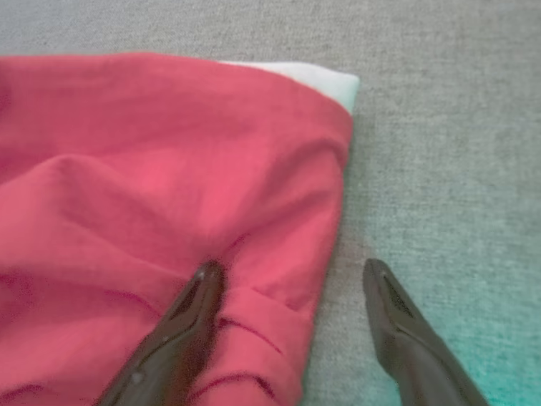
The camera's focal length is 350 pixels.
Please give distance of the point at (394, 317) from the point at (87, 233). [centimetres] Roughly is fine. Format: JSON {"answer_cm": 8}
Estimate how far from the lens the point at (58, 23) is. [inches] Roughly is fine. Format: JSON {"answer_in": 8}
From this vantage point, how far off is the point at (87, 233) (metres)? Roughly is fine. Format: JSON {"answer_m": 0.10}
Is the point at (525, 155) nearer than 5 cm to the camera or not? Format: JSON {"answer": false}
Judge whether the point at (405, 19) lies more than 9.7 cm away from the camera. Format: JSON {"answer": true}
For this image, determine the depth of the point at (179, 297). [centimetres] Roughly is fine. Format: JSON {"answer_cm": 9}
